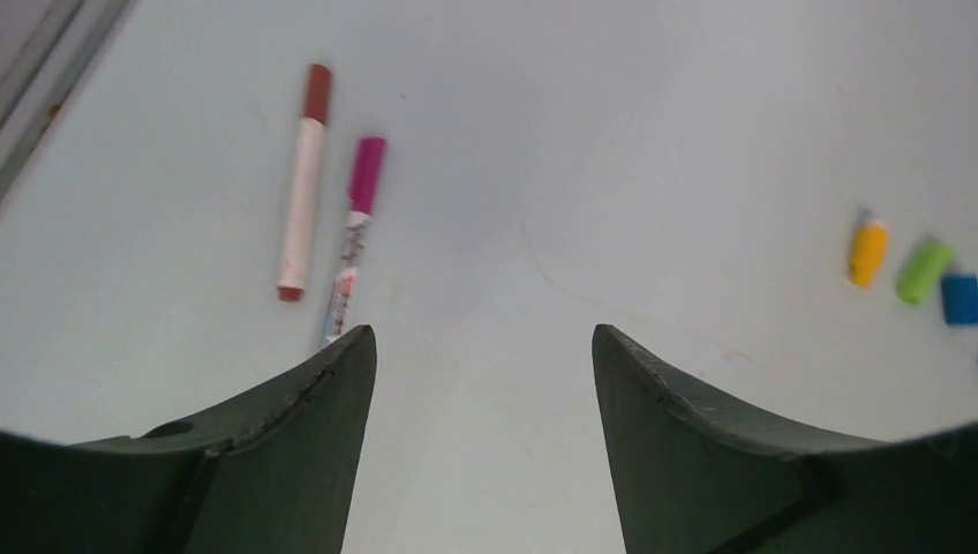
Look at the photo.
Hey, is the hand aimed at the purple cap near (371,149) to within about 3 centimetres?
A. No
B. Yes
A
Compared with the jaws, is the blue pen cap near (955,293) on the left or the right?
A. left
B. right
B
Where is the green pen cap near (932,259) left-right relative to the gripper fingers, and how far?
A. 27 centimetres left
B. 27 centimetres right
B
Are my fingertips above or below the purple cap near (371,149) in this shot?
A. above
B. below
B
